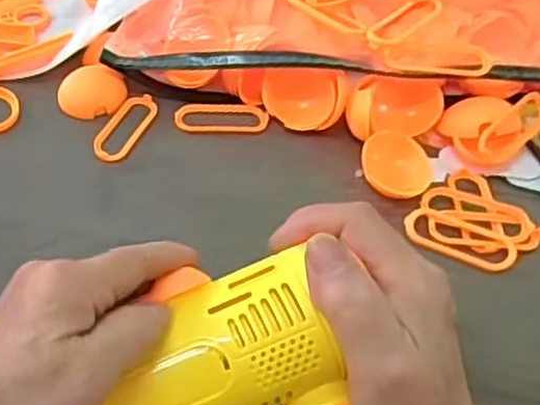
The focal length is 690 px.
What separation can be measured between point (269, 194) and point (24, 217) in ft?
0.451

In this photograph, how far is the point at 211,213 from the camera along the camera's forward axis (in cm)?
38.7

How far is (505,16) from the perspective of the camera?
45.8cm

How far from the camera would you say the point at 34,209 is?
0.362 m

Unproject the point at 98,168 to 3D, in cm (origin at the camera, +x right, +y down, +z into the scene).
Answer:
(-9.8, -2.0, 38.5)

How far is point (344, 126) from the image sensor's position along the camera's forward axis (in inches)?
17.02

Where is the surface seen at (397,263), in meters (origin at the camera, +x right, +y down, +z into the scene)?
(0.047, 0.025, 0.294)

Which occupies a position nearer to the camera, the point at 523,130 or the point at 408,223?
the point at 408,223

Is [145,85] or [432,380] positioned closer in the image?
[432,380]

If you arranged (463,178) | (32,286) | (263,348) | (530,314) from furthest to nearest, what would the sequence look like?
(463,178) → (530,314) → (263,348) → (32,286)

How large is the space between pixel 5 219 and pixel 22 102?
0.279ft

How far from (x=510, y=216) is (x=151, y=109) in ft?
0.668

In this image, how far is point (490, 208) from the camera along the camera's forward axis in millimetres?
415

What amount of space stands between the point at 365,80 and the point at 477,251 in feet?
0.363

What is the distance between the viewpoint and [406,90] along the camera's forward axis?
1.441 feet

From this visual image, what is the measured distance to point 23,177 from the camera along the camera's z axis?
0.373 meters

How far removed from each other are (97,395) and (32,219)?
15.1cm

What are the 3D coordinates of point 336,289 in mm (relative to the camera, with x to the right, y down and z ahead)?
(23, 32, 269)

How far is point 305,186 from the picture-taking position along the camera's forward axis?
0.408 meters

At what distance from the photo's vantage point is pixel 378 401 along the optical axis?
0.273 m

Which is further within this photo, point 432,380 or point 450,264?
point 450,264

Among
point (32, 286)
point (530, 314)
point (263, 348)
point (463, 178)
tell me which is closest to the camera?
point (32, 286)

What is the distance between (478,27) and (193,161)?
0.182 metres
